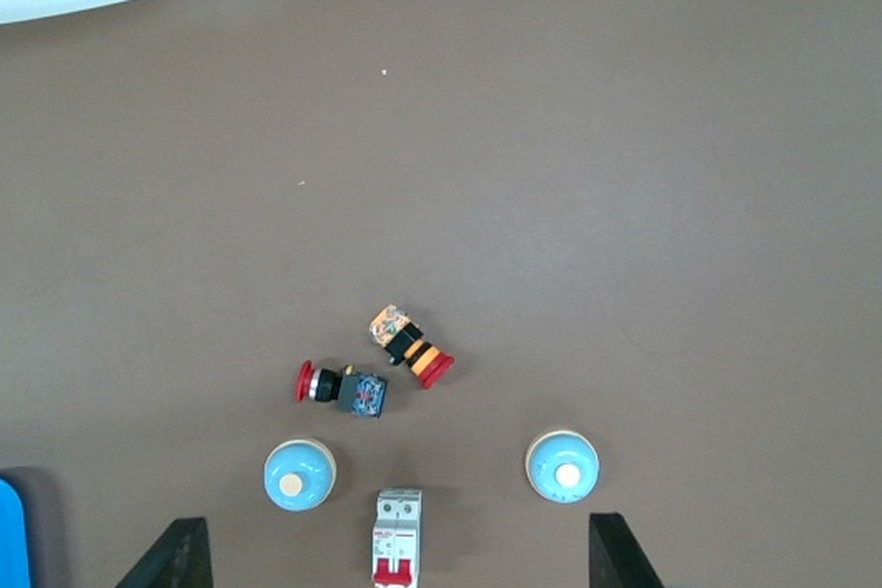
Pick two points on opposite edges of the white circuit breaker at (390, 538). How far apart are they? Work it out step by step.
Physical size ≈ 3.8 cm
Edges: (373, 538), (419, 540)
Size in pixels = √((419 − 373)² + (540 − 538)²) = 46 px
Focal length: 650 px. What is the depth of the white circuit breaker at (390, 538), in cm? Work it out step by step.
Distance from the camera = focal length × physical size / size in pixels = 650 × 3.8 / 46 = 53.7 cm
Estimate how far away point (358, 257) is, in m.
0.59
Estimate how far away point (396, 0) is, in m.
0.60
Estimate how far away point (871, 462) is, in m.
0.57
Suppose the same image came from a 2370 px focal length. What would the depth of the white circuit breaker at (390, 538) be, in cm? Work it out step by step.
Distance from the camera = focal length × physical size / size in pixels = 2370 × 3.8 / 46 = 195.8 cm
